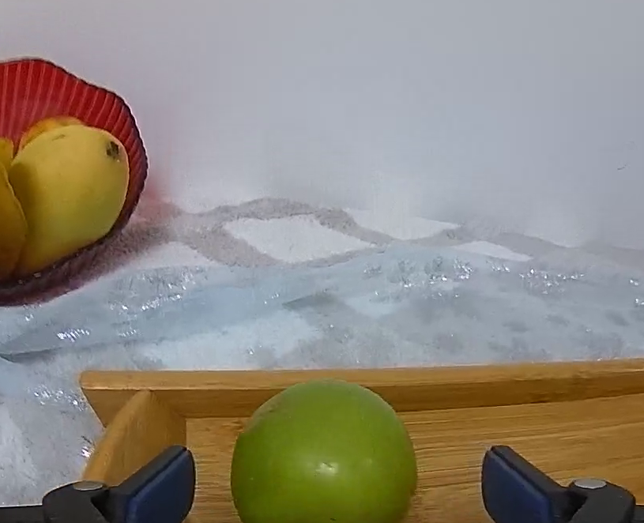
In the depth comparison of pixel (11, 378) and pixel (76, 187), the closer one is pixel (11, 378).
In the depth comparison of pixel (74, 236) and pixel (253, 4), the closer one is pixel (74, 236).
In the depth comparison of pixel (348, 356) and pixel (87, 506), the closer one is pixel (87, 506).
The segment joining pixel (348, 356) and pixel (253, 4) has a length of 0.323 metres.
